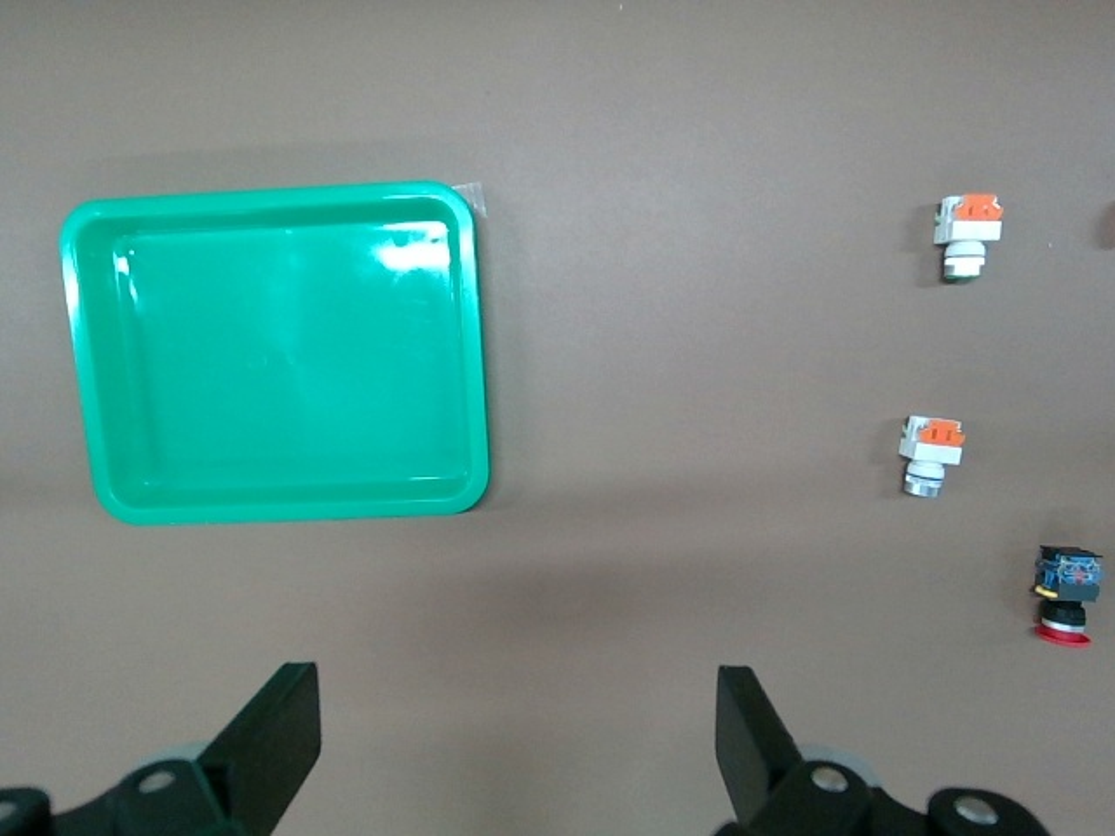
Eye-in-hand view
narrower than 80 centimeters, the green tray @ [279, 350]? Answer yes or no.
Yes
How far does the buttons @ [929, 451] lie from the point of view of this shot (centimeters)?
53.5 centimeters from the camera.
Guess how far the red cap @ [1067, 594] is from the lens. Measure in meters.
It's about 0.542 meters away.
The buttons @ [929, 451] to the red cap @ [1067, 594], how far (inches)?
Straight line: 6.5 inches.
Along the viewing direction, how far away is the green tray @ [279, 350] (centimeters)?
It's about 56.8 centimeters away.
